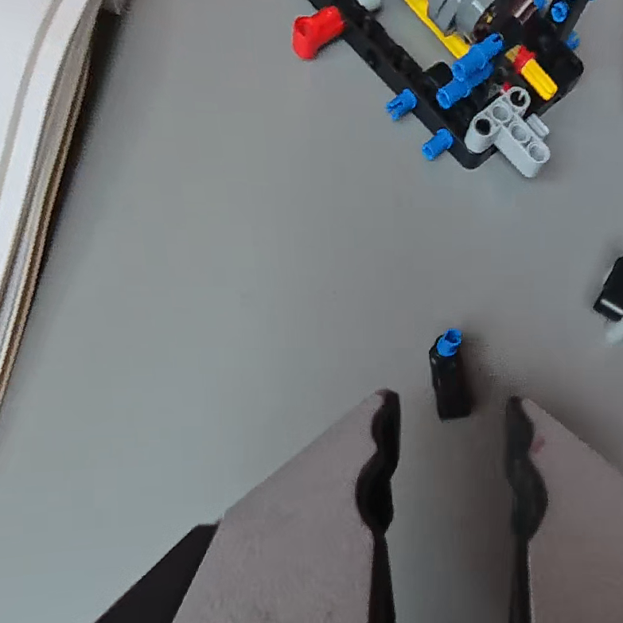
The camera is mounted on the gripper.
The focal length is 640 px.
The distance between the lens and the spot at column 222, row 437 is eighteen centimetres.
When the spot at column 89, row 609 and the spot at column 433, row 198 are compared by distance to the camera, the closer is the spot at column 89, row 609.
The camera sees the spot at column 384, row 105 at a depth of twenty-two centimetres.
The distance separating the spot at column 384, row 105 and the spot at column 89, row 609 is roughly seventeen centimetres.
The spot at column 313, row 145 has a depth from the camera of twenty-one centimetres.
